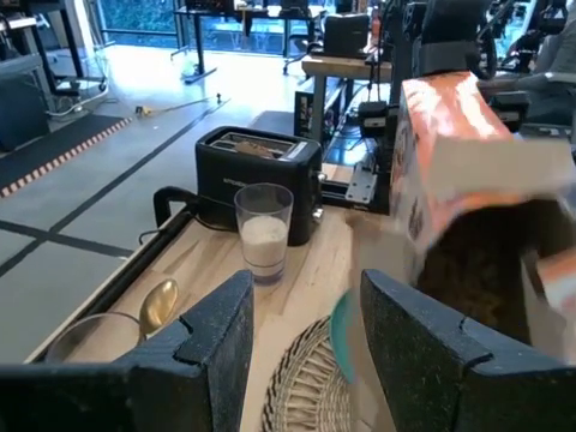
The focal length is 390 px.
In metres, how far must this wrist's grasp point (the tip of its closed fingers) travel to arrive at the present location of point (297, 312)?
0.49

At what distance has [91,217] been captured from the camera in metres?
2.26

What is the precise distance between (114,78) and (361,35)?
12.386 feet

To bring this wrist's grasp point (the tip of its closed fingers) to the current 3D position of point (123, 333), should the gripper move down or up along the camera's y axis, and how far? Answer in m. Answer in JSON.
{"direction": "down", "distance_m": 0.093}

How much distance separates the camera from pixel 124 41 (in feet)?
17.22

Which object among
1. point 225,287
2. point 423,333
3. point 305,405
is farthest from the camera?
point 305,405

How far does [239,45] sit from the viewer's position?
5.05m

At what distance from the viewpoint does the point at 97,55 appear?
16.377ft

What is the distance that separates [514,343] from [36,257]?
7.609 feet

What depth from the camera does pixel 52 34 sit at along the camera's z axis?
13.814ft

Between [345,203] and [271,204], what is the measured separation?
0.27 metres

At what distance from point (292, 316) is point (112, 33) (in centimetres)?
586.5

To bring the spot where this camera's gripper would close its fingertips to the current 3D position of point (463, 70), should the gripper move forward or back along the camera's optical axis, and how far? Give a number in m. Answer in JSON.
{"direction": "forward", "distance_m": 0.287}

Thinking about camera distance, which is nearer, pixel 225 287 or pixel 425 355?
pixel 425 355

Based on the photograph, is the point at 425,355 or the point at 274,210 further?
the point at 274,210

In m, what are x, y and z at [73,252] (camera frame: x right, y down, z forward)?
(-1.127, 0.192, 1.986)

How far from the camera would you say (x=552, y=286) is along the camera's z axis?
0.506 ft

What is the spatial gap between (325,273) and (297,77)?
436.9cm

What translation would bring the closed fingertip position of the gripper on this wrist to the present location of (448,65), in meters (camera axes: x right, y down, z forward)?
(0.158, -0.175, 0.295)

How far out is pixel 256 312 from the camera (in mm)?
582

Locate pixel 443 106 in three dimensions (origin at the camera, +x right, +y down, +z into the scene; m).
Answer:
(0.109, -0.078, 0.279)

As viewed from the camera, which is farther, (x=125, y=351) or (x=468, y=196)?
(x=125, y=351)

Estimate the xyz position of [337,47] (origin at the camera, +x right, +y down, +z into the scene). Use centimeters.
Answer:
(26.8, -91.7, 213.1)

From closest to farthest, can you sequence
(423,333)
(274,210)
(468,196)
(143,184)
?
(423,333)
(468,196)
(274,210)
(143,184)

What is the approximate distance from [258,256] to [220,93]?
403.0cm

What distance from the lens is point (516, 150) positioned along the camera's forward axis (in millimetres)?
169

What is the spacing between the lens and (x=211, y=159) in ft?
2.23
